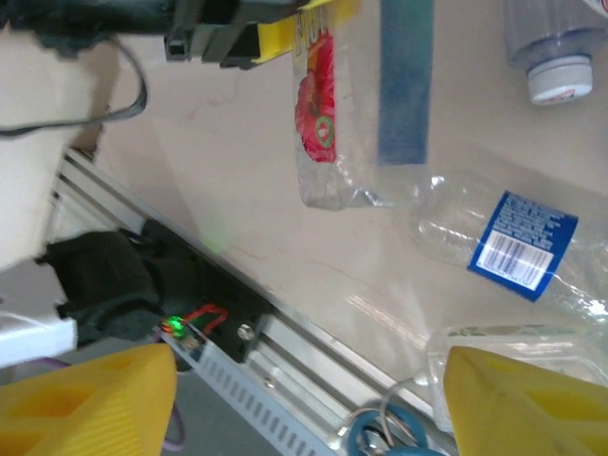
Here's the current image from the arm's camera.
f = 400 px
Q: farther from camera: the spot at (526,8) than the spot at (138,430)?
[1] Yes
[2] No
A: [1] Yes
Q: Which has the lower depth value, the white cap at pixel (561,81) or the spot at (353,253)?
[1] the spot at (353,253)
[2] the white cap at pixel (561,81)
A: [2] the white cap at pixel (561,81)
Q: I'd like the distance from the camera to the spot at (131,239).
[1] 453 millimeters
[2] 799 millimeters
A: [1] 453 millimeters
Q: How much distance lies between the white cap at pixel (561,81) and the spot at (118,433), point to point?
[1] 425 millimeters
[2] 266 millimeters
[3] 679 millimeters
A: [2] 266 millimeters
